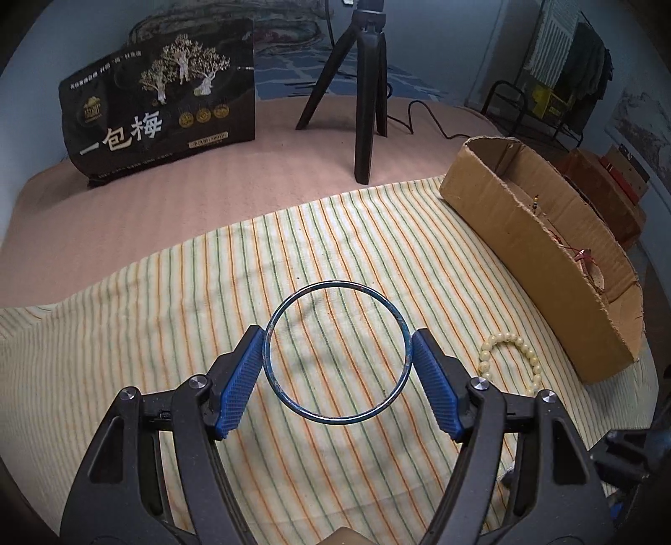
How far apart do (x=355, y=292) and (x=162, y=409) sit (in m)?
0.130

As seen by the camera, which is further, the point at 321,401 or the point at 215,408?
the point at 321,401

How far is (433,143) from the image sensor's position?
321mm

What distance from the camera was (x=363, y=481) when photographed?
100 millimetres

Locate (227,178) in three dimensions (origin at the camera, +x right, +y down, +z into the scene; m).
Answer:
(-0.103, -0.082, 0.222)

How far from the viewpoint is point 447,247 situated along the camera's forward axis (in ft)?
0.655

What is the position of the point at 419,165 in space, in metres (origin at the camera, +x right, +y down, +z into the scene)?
(0.098, -0.116, 0.278)

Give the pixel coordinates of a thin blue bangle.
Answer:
(336,354)

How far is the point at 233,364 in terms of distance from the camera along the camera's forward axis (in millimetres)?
84

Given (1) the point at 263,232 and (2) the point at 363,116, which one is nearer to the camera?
(1) the point at 263,232

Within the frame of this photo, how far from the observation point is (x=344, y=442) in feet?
0.371

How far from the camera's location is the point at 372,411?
0.096 m

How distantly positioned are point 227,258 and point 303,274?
5.4 centimetres

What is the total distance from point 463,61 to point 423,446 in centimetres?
217.3

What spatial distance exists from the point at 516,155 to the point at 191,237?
0.386 m

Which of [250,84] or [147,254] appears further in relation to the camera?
[250,84]

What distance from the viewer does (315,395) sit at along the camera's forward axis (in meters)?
0.127

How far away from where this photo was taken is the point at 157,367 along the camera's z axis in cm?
11.8
